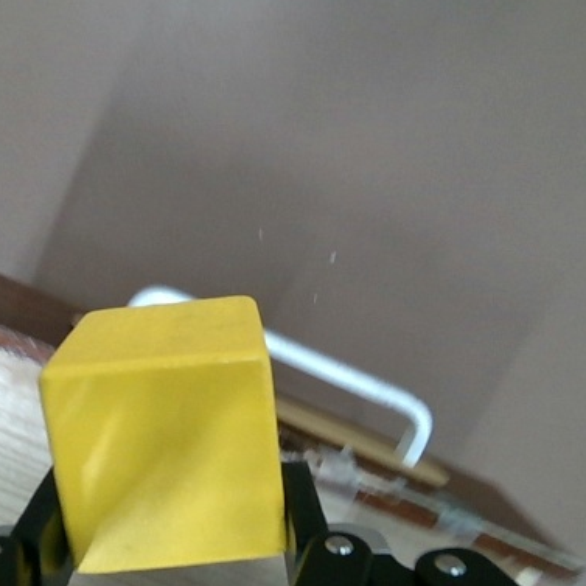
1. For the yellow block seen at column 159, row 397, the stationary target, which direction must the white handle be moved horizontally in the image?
Left
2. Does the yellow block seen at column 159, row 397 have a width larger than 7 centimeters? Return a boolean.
False
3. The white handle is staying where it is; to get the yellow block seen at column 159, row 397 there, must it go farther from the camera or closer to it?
Farther
